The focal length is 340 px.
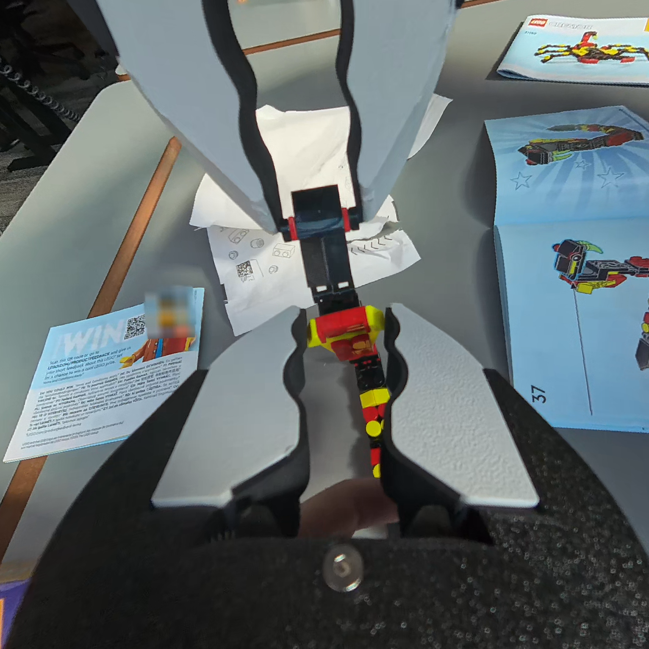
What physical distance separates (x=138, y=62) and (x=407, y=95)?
0.061 m

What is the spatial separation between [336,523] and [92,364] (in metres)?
0.232

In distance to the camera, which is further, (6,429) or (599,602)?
(6,429)

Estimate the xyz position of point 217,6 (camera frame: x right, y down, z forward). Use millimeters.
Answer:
(-23, -70, 79)

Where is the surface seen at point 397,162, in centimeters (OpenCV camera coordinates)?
(2.2, -4.7, 9.9)

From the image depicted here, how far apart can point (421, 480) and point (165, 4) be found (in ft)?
0.352

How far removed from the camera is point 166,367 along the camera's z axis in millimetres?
235

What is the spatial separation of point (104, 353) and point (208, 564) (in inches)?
9.97

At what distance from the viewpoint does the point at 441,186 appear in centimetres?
26.3

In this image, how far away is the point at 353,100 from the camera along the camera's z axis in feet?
0.279

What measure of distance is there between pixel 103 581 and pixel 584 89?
0.412 m

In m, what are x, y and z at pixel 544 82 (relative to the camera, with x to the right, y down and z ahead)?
(0.195, -0.212, 0.292)

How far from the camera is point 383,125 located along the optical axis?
0.088m

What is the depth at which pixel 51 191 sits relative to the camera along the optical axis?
15.74 inches

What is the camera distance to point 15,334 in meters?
0.298

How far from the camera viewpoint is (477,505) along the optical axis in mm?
59

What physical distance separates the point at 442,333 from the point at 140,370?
0.213 metres

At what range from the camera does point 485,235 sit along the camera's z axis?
0.231m

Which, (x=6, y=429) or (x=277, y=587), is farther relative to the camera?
(x=6, y=429)

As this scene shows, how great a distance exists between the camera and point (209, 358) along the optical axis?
0.784ft
